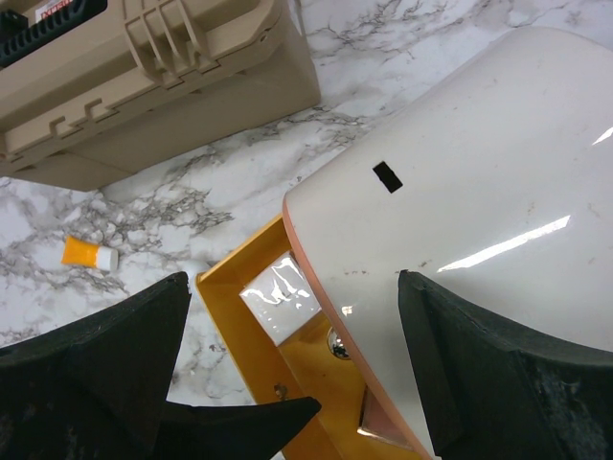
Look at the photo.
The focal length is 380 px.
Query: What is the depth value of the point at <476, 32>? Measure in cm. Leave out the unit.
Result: 42.0
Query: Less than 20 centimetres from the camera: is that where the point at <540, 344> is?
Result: yes
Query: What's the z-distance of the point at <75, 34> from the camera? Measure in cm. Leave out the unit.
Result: 33.2
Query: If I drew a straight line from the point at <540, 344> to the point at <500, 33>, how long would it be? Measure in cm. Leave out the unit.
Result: 44.7
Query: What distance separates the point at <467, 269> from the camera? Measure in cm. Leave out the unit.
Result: 15.9
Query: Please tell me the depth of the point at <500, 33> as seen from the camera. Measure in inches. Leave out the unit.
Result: 16.2
